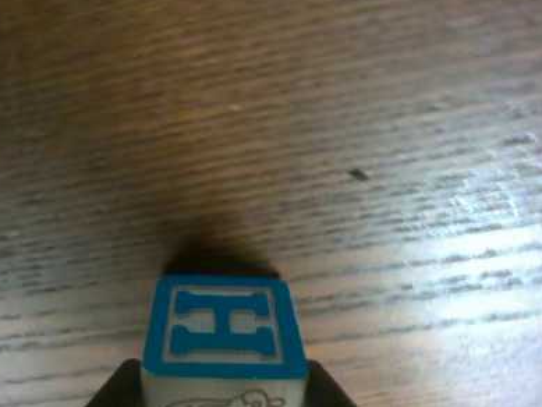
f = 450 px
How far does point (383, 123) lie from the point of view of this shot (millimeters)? It's roughly 93 mm from the lens.
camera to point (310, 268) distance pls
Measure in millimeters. It's roughly 107 mm from the lens.
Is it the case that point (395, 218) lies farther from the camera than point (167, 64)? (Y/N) Y.
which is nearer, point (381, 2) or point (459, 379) The closer one is point (381, 2).
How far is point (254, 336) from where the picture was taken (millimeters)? 87 mm from the camera.
